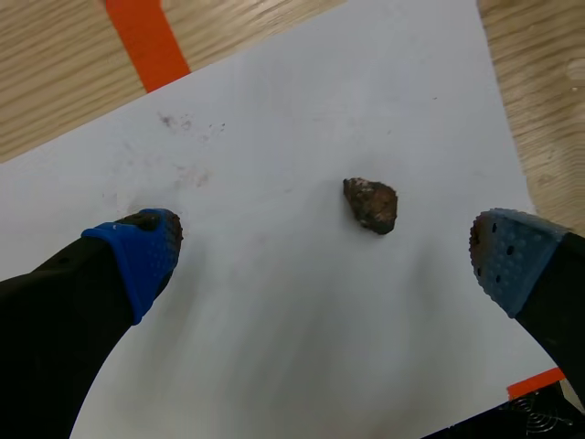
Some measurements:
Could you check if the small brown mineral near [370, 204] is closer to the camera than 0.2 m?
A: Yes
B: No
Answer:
A
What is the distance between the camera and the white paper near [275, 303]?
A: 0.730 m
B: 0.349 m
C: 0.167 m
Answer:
C
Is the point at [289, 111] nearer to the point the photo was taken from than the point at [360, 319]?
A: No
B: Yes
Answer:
B
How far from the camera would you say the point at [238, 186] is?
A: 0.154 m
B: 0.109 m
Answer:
A
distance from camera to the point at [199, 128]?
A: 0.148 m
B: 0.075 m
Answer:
A
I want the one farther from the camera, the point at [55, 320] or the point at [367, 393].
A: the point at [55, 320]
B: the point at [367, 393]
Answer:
B
